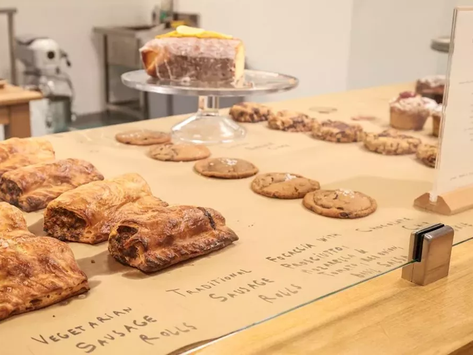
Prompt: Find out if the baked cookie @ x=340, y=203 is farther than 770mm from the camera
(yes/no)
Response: yes

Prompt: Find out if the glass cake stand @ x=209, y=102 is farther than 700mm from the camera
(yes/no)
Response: yes

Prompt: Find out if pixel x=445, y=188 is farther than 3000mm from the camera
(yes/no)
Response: no

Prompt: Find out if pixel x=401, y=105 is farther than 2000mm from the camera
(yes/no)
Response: no

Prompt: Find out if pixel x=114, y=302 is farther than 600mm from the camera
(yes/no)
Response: yes

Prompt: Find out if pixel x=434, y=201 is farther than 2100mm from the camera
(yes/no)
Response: no

